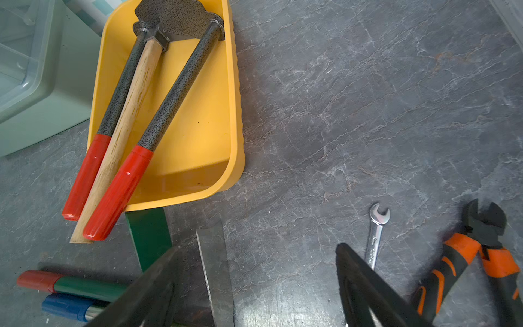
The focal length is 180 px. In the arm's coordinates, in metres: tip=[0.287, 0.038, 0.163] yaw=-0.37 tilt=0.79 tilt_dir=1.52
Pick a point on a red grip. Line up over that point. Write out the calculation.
Red grip: at (117, 196)
Spot straight below the gripper: (293, 234)
Gap right in the picture ~ -0.192 m
Gap up in the picture ~ 0.039 m
Picture right, in the arm's axes = (cos(yaw), sin(yaw)) = (cos(-0.37), sin(-0.37)) = (0.932, -0.362)
Picture up, in the arm's axes = (-sin(yaw), cos(yaw)) = (0.362, 0.932)
Move = gap right * picture right + gap up * picture up = -0.192 * (0.932, -0.362) + 0.039 * (0.362, 0.932) = (-0.165, 0.106) m
Target = tip + move = (0.287, 0.038) + (-0.165, 0.106) = (0.122, 0.144) m
Distance to move = sqrt((-0.165)**2 + 0.106**2) = 0.196 m
Lined up already (within 0.02 m)? 0.196 >= 0.02, so no
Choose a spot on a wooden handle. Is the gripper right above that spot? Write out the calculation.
Wooden handle: at (149, 58)
Spot straight below the gripper: (293, 234)
Gap right in the picture ~ -0.242 m
Gap up in the picture ~ 0.276 m
Picture right, in the arm's axes = (cos(yaw), sin(yaw)) = (cos(-0.37), sin(-0.37)) = (0.932, -0.362)
Picture up, in the arm's axes = (-sin(yaw), cos(yaw)) = (0.362, 0.932)
Move = gap right * picture right + gap up * picture up = -0.242 * (0.932, -0.362) + 0.276 * (0.362, 0.932) = (-0.126, 0.345) m
Target = tip + move = (0.287, 0.038) + (-0.126, 0.345) = (0.161, 0.383) m
Distance to move = sqrt((-0.126)**2 + 0.345**2) = 0.367 m
Lined up (within 0.02 m)? 0.367 >= 0.02, so no
